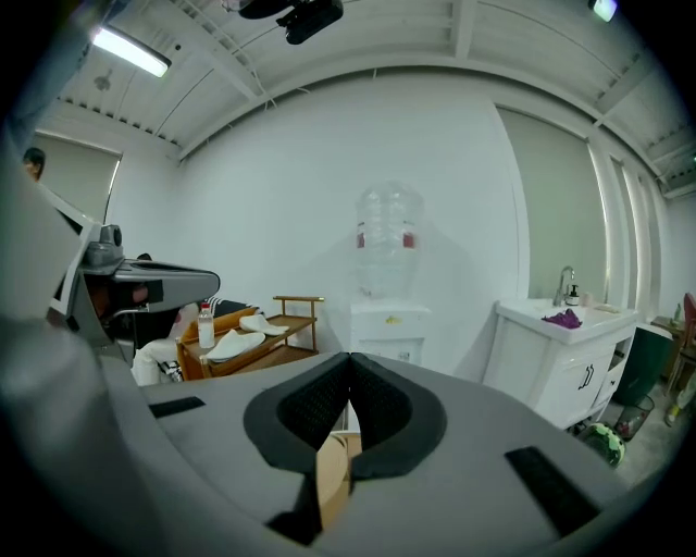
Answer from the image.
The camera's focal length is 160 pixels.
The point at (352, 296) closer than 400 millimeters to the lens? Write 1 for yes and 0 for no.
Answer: 0
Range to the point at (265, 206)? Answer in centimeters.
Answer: ~120.7 centimeters
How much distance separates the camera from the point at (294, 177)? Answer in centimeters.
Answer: ~112.4 centimeters
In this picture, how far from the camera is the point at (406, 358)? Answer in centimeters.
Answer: ~56.2 centimeters
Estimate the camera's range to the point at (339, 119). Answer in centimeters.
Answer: ~100.6 centimeters
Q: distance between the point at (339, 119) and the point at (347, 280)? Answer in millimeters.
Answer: ~1248 millimeters
